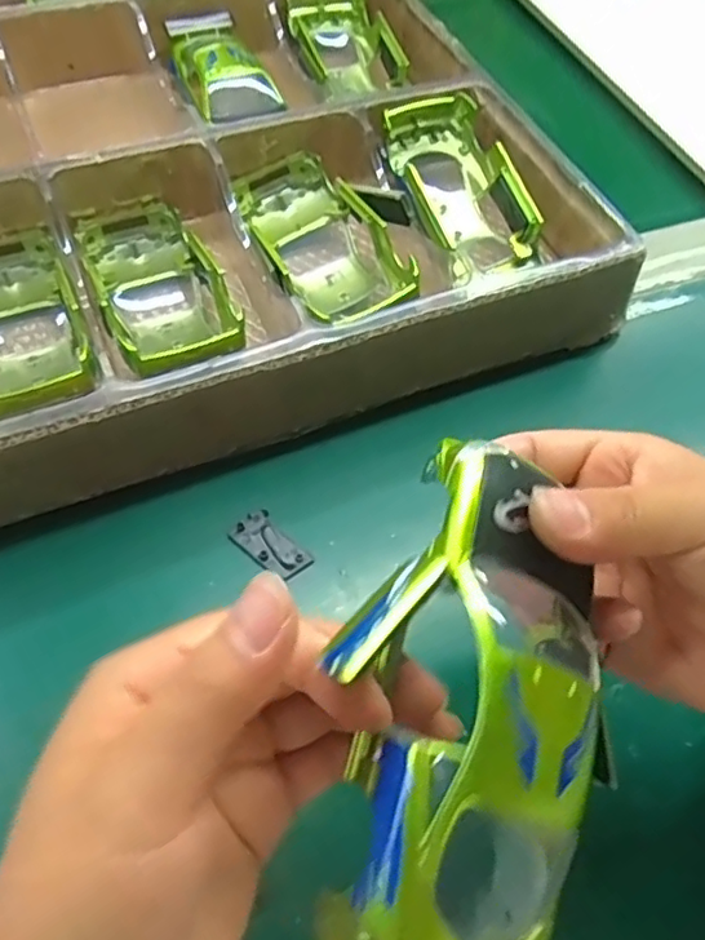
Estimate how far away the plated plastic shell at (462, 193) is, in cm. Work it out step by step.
Edges: (413, 100), (508, 267)
Physical span: about 10.2 cm
Apparent span = sqrt((508 - 413)^2 + (267 - 100)^2) = 192 px
Focal length: about 730 px
Depth = focal length * physical span / apparent span = 730 * 10.2 / 192 = 38.8 cm
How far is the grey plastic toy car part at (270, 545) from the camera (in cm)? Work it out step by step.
Edges: (241, 518), (298, 575)
Physical span: about 3.3 cm
Apparent span = sqrt((298 - 241)^2 + (575 - 518)^2) = 81 px
Depth = focal length * physical span / apparent span = 730 * 3.3 / 81 = 29.7 cm
